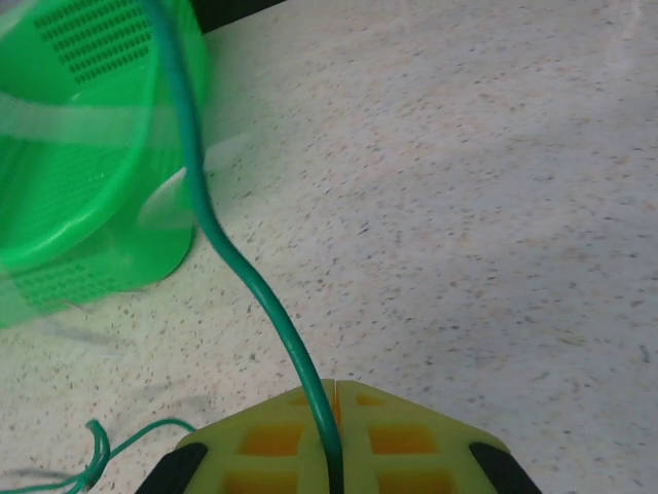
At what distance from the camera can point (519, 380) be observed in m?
0.183

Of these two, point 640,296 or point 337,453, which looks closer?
point 337,453

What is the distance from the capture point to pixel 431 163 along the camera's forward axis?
0.871 feet

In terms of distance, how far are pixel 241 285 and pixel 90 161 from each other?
0.247 meters

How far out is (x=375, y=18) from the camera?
0.378 metres

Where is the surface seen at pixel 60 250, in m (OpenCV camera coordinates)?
(-0.127, 0.000, 0.187)

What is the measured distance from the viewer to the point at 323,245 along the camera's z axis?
0.844 feet

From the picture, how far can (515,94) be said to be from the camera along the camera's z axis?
0.901 feet

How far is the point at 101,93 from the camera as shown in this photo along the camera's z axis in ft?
1.511

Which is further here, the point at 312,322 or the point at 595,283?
the point at 312,322

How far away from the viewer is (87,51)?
0.446 m

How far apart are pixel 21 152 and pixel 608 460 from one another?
1.726 feet

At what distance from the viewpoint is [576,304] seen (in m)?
0.193

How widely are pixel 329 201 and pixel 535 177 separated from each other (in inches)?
5.04

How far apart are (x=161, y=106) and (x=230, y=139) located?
11.3 centimetres

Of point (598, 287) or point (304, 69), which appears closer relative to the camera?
point (598, 287)

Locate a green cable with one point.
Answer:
[251, 280]

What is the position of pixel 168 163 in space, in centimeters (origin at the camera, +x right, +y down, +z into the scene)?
(-10.5, -5.7, 25.8)
